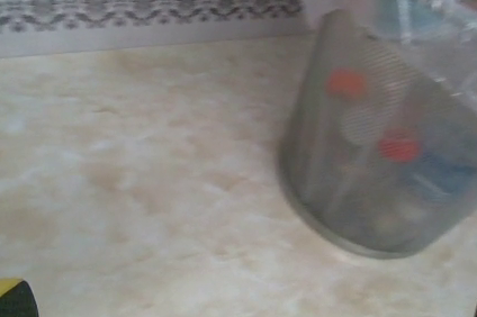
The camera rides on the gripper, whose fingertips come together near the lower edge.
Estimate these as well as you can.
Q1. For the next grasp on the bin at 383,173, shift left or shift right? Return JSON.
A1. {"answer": "right"}

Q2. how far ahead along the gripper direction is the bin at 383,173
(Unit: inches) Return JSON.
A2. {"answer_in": 10.4}

